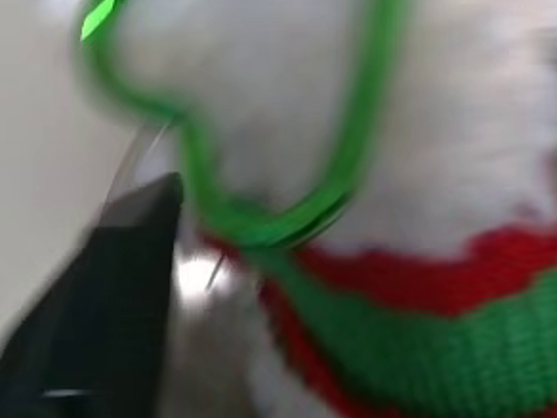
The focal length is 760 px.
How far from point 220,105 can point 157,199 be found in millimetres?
16

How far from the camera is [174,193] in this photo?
0.109 m

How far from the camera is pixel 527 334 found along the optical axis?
10.5 cm

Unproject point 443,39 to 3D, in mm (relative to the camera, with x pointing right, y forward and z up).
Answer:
(21, 93, 21)

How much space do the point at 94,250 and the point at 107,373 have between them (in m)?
0.017

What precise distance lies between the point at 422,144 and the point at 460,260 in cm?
1.7

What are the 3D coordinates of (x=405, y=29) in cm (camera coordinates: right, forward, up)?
(1.6, 9.3, 2.3)

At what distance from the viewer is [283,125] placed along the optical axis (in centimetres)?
10.3

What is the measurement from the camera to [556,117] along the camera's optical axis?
0.325 ft

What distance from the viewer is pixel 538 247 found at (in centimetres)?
10.3

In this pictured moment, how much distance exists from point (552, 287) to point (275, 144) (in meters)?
0.043

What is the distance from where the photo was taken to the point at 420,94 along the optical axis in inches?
3.75

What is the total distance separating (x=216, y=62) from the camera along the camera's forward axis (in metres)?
0.104

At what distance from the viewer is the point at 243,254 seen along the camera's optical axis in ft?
0.390

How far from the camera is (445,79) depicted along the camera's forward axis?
0.094 meters

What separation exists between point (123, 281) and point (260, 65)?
0.111 feet

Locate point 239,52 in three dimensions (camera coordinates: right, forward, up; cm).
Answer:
(-0.5, 10.2, 2.1)
